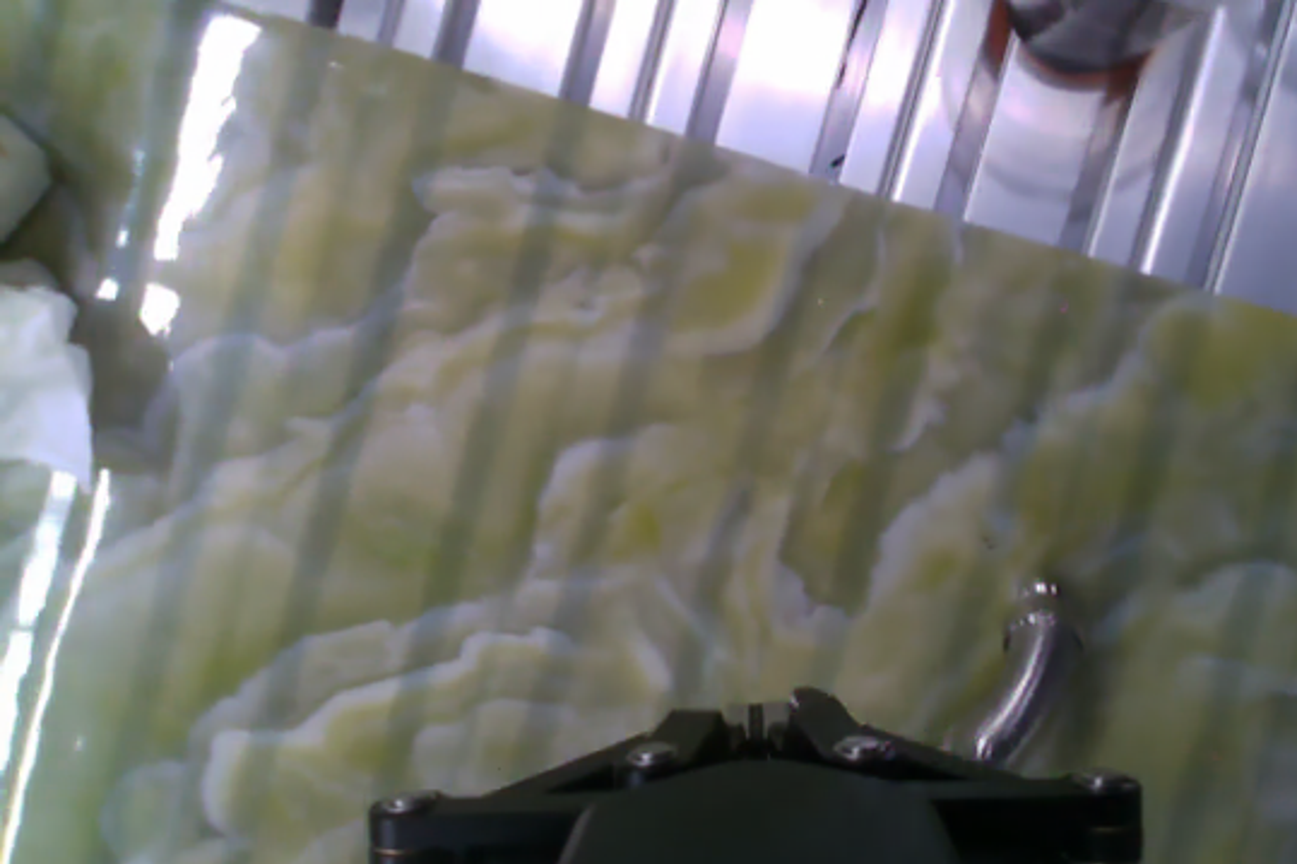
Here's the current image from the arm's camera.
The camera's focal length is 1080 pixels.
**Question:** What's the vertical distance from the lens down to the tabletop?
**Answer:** The camera is at 33 cm.

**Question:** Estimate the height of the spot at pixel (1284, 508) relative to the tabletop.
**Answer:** It's 0 cm up.

